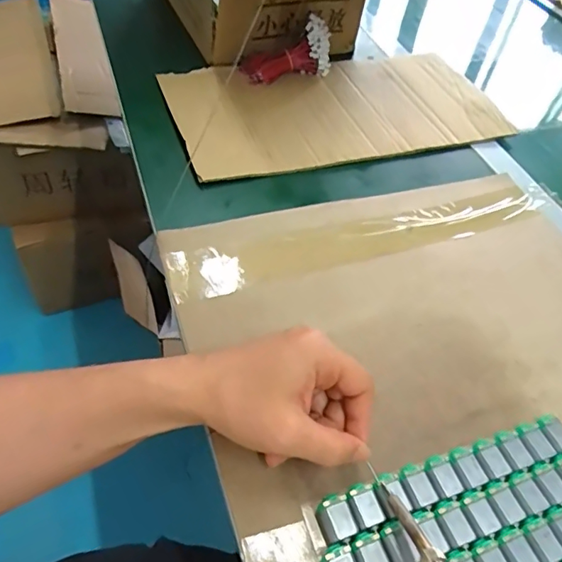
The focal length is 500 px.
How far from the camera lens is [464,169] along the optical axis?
0.571m

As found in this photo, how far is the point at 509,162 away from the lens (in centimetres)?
57.7

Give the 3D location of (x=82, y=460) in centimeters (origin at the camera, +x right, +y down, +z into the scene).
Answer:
(-12.8, 11.6, 32.8)

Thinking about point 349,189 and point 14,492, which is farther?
point 349,189

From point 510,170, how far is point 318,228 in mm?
254

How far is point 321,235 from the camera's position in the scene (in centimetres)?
48.5

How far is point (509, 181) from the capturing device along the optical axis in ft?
1.853

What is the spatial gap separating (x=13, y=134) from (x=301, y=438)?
3.073 feet

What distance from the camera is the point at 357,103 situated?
0.622 metres

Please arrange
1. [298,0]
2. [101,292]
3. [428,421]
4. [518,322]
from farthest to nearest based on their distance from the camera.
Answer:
[101,292]
[298,0]
[518,322]
[428,421]

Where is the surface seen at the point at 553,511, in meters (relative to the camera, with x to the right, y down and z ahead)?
(0.176, 0.149, 0.323)

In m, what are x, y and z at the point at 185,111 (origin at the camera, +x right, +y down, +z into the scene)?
(-0.108, -0.193, 0.572)

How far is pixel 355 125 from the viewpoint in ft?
1.940

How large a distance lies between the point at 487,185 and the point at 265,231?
26.0 cm

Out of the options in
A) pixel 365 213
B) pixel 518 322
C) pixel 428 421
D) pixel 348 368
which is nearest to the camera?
pixel 348 368

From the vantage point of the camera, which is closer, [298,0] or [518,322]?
[518,322]

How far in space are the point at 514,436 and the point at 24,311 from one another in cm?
134.6

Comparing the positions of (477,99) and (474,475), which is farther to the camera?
(477,99)

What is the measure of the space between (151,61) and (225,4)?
4.87 inches

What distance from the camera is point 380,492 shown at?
323 mm

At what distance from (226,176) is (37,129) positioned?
2.193ft

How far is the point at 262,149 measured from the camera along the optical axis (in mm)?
560

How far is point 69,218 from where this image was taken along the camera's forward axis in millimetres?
1184
